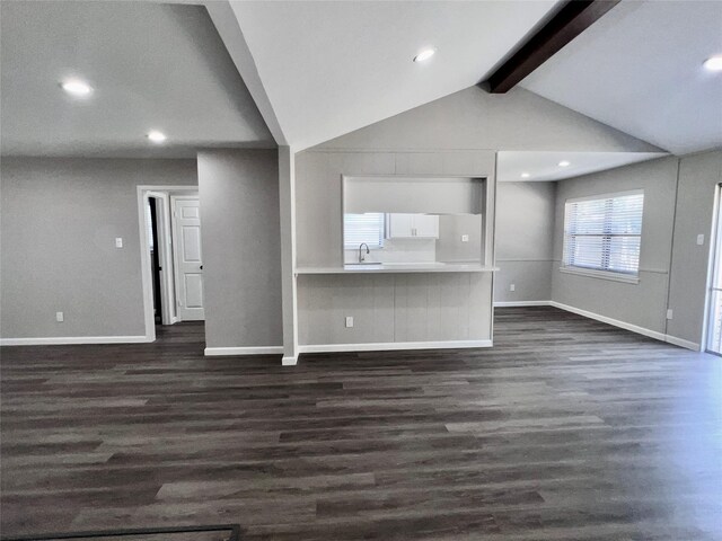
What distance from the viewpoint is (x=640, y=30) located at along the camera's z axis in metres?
2.67

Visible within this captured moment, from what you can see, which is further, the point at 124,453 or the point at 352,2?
the point at 124,453

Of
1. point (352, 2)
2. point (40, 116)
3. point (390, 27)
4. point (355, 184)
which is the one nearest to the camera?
point (352, 2)

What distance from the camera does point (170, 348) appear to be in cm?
425

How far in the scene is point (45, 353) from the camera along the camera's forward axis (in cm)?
406

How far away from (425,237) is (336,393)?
133 inches

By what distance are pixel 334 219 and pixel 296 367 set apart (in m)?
1.72

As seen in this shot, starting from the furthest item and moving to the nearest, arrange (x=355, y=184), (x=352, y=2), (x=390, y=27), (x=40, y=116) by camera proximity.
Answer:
(x=355, y=184), (x=40, y=116), (x=390, y=27), (x=352, y=2)

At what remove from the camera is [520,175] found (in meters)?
5.66

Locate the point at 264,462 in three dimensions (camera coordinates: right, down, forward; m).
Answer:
(-0.60, 1.20, 2.12)

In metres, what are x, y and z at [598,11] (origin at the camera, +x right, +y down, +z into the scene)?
(1.68, -1.83, 2.41)

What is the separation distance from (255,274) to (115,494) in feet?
8.03

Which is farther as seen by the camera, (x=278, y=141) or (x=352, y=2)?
(x=278, y=141)

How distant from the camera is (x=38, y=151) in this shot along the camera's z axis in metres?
3.94

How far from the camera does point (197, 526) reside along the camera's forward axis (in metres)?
1.64

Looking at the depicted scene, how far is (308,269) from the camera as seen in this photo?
12.3 feet

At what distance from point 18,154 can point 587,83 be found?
6.46 m

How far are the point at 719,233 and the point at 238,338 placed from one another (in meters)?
5.70

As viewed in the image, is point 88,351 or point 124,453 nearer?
point 124,453

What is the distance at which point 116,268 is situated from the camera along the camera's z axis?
4.38 metres

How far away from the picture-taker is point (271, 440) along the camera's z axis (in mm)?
2352

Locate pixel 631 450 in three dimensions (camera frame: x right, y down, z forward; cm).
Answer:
(177, 118, 223)

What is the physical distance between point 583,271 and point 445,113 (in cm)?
390
